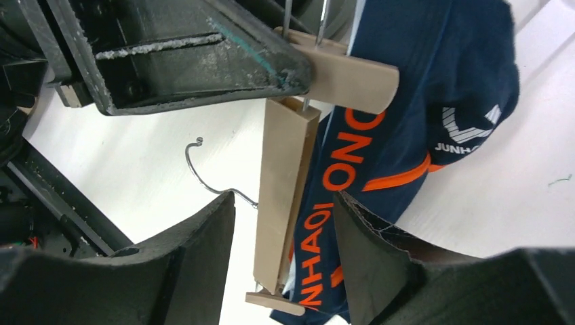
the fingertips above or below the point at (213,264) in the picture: above
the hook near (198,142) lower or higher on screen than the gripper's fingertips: higher
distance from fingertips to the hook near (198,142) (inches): 8.7
